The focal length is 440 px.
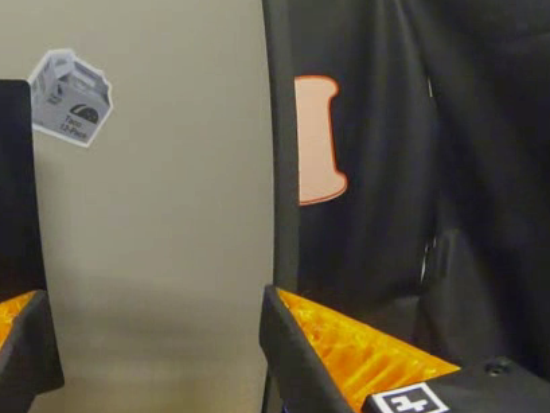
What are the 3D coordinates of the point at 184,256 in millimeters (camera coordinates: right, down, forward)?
(-61, 40, 293)

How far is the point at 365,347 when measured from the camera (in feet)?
0.399

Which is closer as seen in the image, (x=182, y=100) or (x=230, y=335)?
(x=182, y=100)

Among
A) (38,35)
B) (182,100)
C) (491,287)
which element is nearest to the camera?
(38,35)

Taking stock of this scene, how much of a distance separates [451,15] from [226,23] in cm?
79.3

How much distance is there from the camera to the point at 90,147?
0.809 feet

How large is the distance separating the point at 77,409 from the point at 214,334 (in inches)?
5.20

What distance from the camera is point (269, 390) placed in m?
0.362

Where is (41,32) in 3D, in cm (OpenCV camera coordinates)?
(-14.2, -12.0, 21.5)

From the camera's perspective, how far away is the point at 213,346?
0.321m

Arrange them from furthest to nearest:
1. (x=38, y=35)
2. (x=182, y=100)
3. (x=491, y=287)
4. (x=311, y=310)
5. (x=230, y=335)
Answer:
1. (x=491, y=287)
2. (x=230, y=335)
3. (x=182, y=100)
4. (x=38, y=35)
5. (x=311, y=310)

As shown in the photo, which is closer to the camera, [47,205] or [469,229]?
[47,205]

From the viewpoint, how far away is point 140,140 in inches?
10.30

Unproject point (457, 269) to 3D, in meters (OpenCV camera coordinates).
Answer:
(0.459, 0.194, 0.993)

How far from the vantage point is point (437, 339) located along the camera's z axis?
1012 mm

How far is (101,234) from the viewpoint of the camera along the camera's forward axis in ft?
0.859

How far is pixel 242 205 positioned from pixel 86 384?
19.6 cm

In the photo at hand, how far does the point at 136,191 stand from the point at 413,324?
100.1cm

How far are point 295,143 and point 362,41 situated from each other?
2.555 feet

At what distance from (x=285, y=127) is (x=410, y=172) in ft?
2.517

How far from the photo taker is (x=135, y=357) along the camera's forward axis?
0.294 metres

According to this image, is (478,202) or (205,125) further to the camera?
(478,202)

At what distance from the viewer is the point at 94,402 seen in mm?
290
